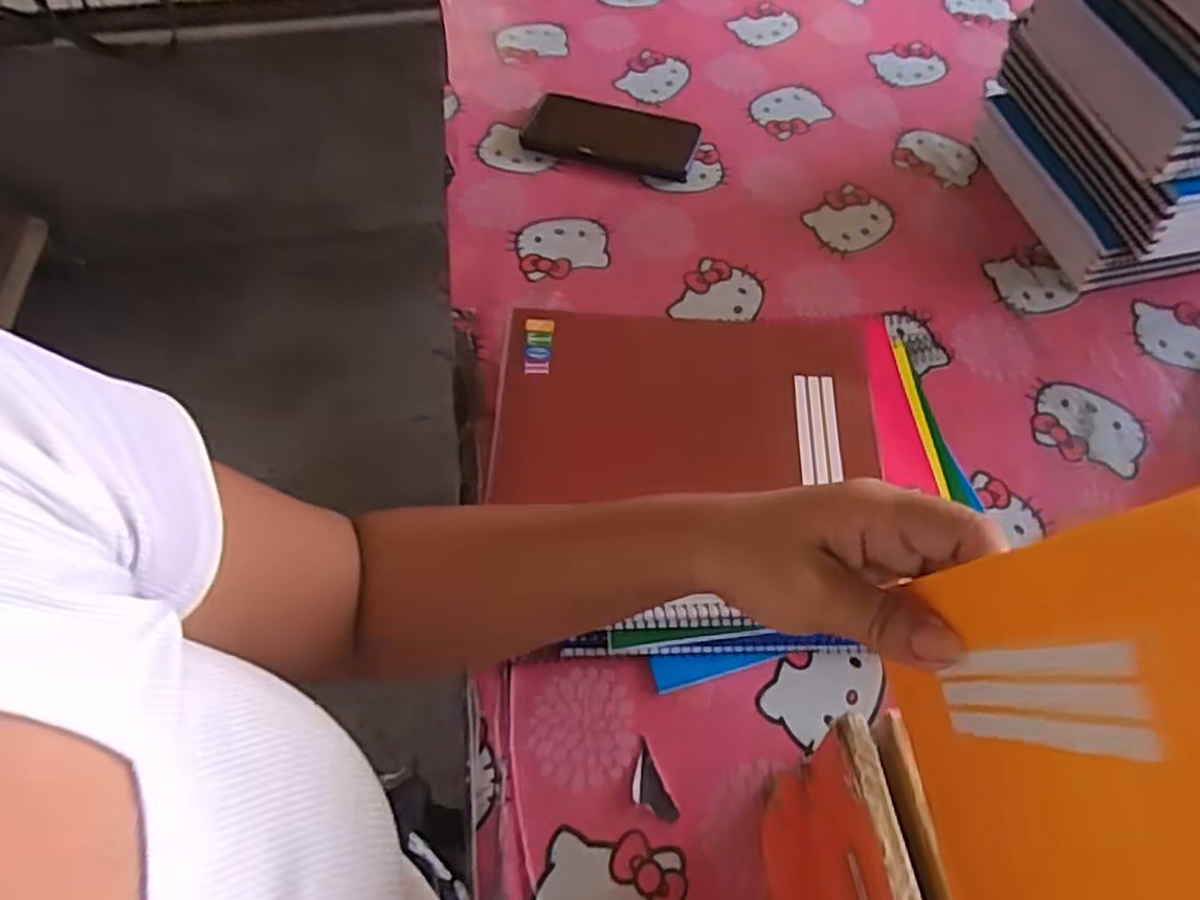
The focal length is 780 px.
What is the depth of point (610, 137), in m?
0.75
